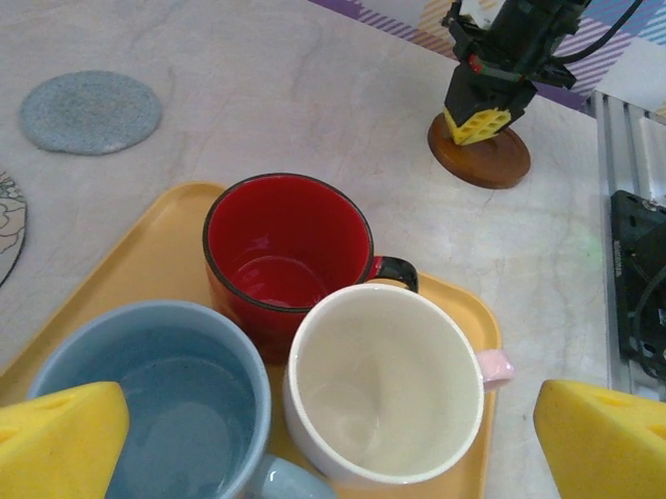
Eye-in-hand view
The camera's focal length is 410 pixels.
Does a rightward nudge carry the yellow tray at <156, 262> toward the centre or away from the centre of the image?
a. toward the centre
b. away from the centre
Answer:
a
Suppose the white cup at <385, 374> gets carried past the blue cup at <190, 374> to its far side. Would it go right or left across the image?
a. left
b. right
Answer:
a
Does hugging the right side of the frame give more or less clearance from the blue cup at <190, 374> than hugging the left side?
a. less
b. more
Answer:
b
